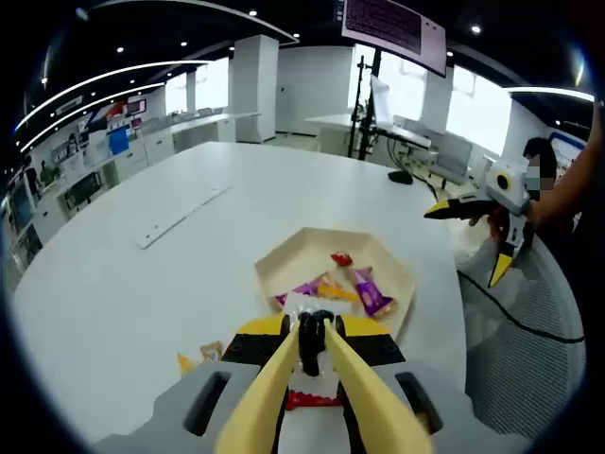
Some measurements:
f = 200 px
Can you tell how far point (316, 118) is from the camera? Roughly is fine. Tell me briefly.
Point (316, 118) sits 2.3 m from the camera.
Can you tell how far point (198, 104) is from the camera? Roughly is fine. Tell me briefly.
Point (198, 104) sits 4.3 m from the camera.
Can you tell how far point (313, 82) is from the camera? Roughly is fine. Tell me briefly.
Point (313, 82) sits 3.7 m from the camera.
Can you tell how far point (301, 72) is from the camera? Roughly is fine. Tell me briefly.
Point (301, 72) sits 3.7 m from the camera.
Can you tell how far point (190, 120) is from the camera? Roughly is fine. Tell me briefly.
Point (190, 120) sits 3.3 m from the camera.
